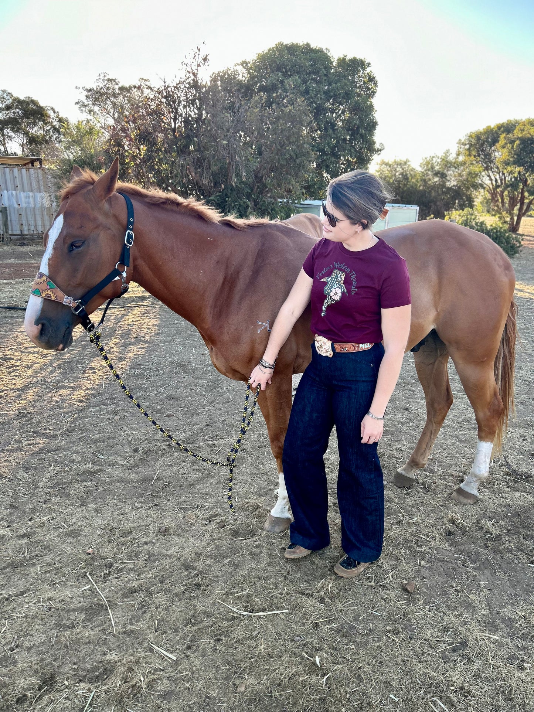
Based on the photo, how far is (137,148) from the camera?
856 cm

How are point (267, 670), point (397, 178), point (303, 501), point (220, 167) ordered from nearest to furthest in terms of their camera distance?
1. point (267, 670)
2. point (303, 501)
3. point (220, 167)
4. point (397, 178)

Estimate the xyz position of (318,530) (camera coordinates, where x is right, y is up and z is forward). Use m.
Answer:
(0.29, -1.00, 2.42)

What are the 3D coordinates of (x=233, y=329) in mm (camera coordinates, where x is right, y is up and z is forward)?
(-192, 156, 2455)

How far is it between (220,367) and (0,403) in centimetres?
305

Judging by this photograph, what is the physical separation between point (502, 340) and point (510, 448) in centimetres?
111

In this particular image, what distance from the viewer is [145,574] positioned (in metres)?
2.34

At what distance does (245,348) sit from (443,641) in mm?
1718

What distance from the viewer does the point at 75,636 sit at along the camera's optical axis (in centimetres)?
197

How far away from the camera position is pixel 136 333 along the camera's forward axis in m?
6.83

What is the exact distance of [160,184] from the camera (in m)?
8.66

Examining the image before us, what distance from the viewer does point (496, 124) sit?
25.8 metres

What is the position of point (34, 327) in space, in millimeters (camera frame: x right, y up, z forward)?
(-1189, 147, 2166)

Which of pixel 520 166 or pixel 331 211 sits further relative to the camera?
pixel 520 166

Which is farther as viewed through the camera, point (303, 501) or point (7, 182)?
point (7, 182)

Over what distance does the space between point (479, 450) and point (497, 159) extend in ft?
90.7

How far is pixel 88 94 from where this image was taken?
24.0m

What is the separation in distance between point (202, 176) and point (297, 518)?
7.75 meters

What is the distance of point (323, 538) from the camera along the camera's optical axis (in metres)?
2.45

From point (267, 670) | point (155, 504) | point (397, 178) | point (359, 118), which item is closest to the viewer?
point (267, 670)

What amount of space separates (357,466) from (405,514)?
1042mm

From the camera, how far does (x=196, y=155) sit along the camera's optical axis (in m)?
8.28

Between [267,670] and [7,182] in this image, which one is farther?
[7,182]
